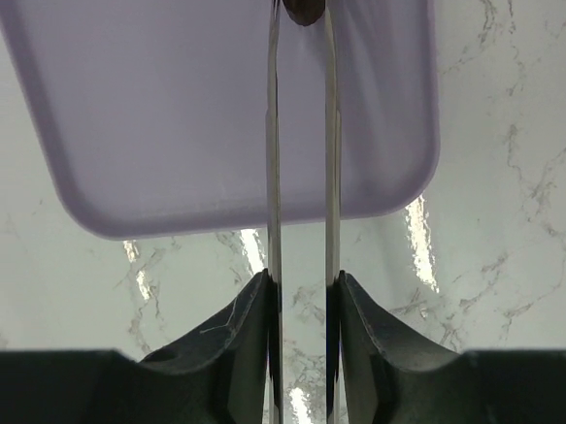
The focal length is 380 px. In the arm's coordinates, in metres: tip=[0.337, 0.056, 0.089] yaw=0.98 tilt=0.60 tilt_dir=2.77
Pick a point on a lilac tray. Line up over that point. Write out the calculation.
Lilac tray: at (146, 86)
Where the gripper would land: (324, 230)
Offset right in the picture: about -0.100 m
Offset up in the picture: about 0.080 m
Picture right, in the arm's axes = (cos(yaw), sin(yaw)) = (cos(0.98), sin(0.98)) = (0.557, 0.830)
Picture up, in the arm's axes = (-sin(yaw), cos(yaw)) = (-0.830, 0.557)
Move = offset right * picture right + offset up * picture up = -0.100 * (0.557, 0.830) + 0.080 * (-0.830, 0.557) = (-0.122, -0.038) m
New position = tip + move = (0.337, 0.056) + (-0.122, -0.038) = (0.215, 0.018) m
Length of the move = sqrt((-0.122)^2 + (-0.038)^2) = 0.128 m
Already lined up (within 0.02 m)? 0.128 >= 0.02, so no
